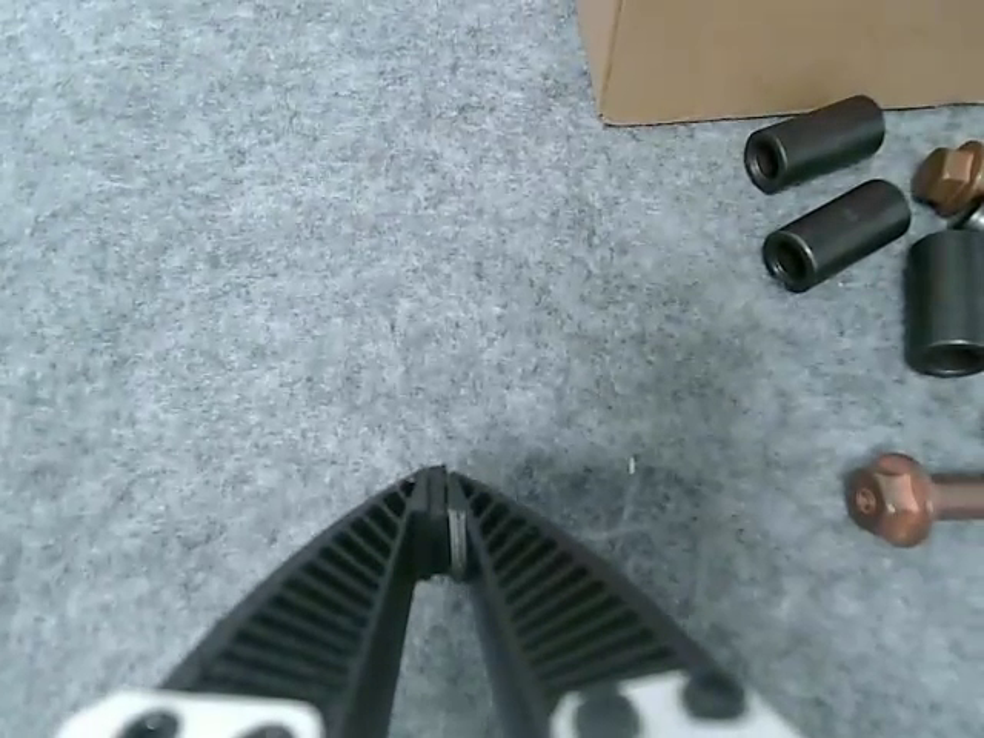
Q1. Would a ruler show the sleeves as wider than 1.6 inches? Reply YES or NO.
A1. NO

